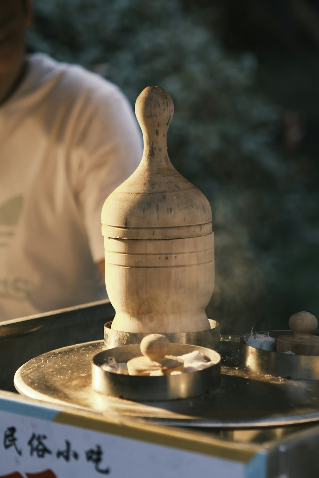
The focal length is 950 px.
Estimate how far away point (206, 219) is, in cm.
88.8
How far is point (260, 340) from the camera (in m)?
0.92
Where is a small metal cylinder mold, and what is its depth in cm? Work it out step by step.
Location: (154, 383)
Edge pixels: (92, 376), (219, 376)
Apparent span = 219 - 92 = 127 px
True span ~ 10.8 cm
Depth = focal length * true span / apparent span = 950 * 10.8 / 127 = 80.8 cm
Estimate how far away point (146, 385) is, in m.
0.80
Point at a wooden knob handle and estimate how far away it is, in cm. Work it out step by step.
Location: (154, 123)
Edge pixels: (152, 86), (156, 167)
Apparent span = sqrt((156 - 152)**2 + (167 - 86)**2) = 81 px
True span ~ 7.7 cm
Depth = focal length * true span / apparent span = 950 * 7.7 / 81 = 90.3 cm
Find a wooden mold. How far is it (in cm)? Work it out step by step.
Location: (157, 237)
Edge pixels: (152, 86), (161, 331)
Apparent span = sqrt((161 - 152)**2 + (331 - 86)**2) = 245 px
True span ~ 22.8 cm
Depth = focal length * true span / apparent span = 950 * 22.8 / 245 = 88.4 cm
